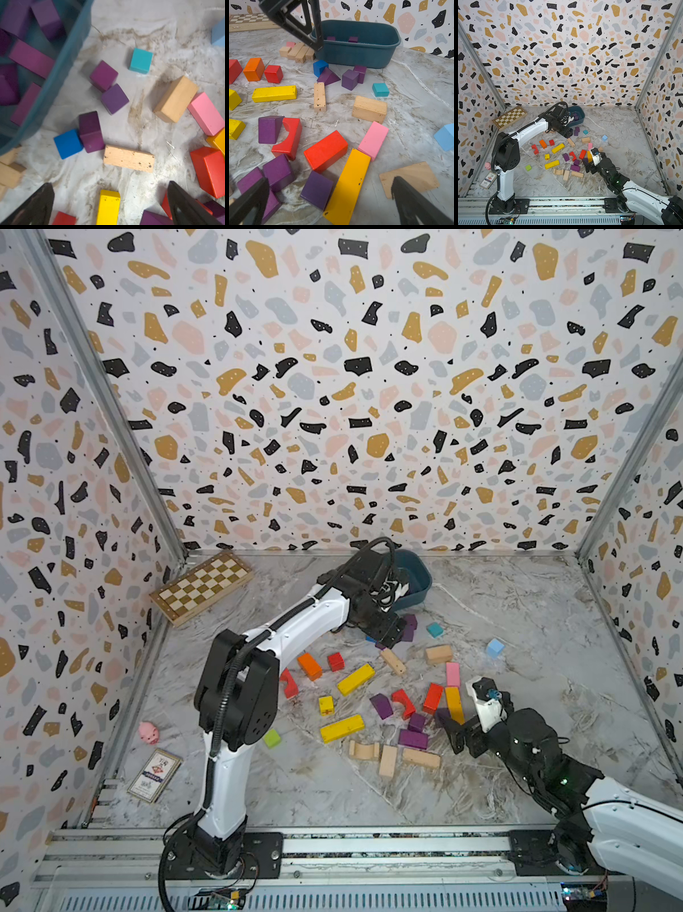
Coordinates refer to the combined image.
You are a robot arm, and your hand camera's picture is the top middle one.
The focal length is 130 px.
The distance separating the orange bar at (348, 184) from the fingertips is 80 millimeters.
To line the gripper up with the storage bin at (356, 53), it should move 60 millimeters to the right and 69 millimeters up.
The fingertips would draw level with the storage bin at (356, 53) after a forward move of 279 millimeters.
